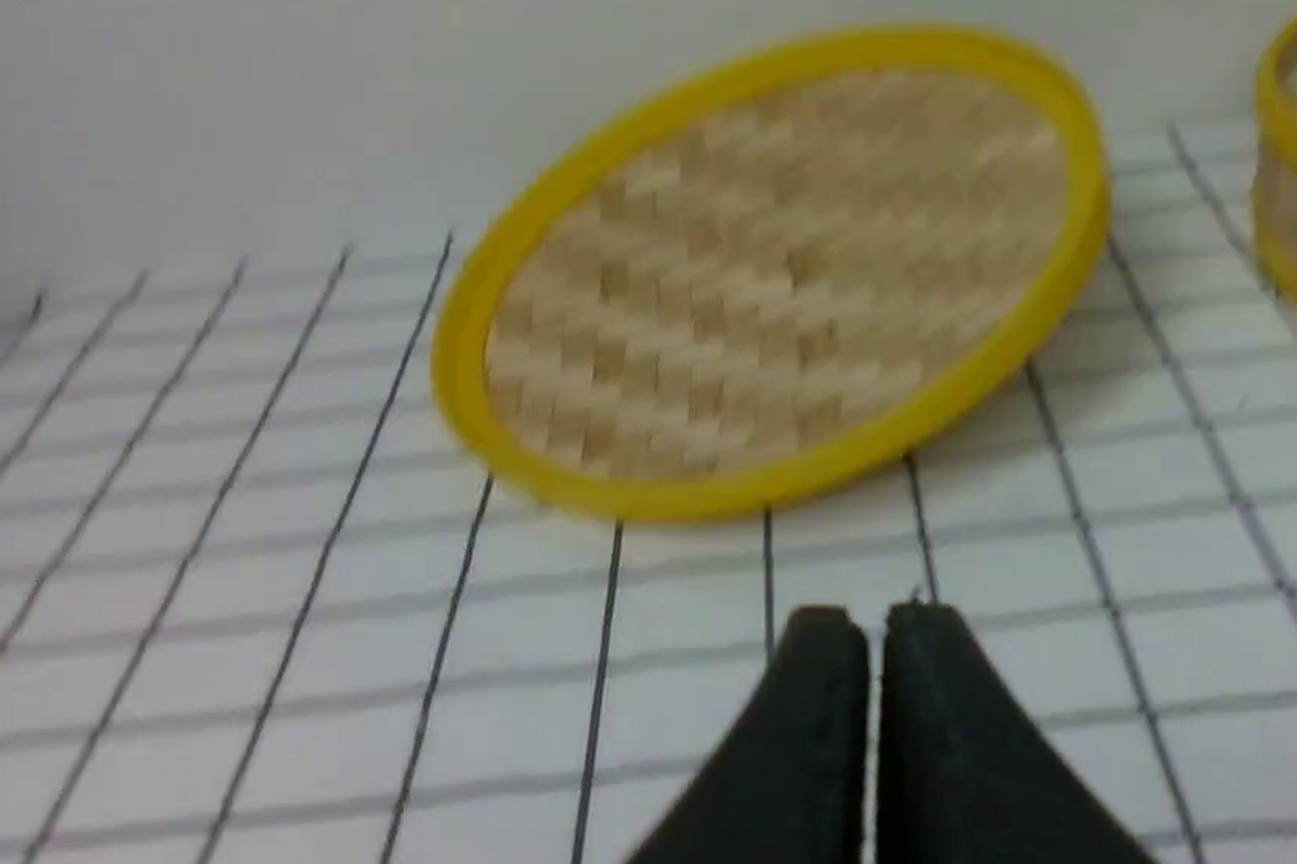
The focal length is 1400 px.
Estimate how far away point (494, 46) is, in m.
0.604
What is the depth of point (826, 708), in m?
0.095
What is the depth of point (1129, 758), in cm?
34.5
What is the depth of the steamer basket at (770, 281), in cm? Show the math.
True span ≈ 24.4 cm
Edge pixels: (450, 426), (1096, 129)
Apparent span = sqrt((1096 - 450)^2 + (426 - 129)^2) = 711 px
Depth = focal length * true span / apparent span = 1400 * 24.4 / 711 = 48.0 cm
